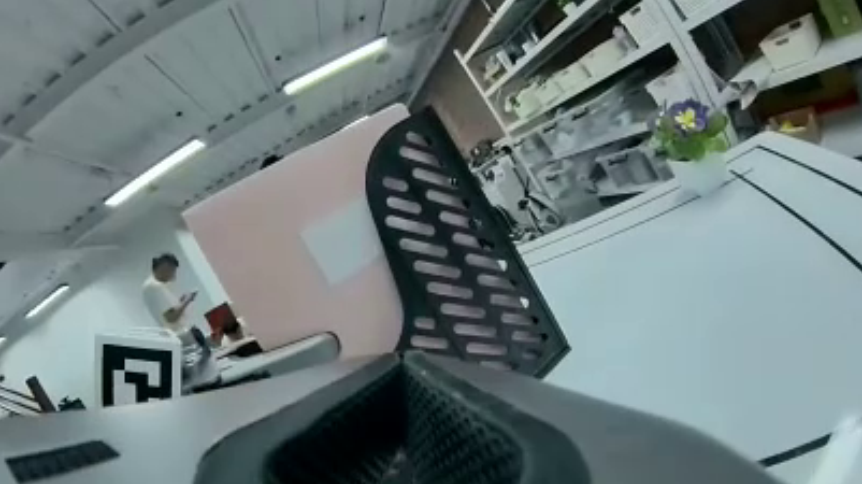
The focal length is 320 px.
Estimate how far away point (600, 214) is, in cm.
62.1
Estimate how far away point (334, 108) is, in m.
5.137
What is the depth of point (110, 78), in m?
1.927
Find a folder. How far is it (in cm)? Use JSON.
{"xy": [297, 254], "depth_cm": 27.4}
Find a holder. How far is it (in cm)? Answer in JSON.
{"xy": [456, 254], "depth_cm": 30.5}
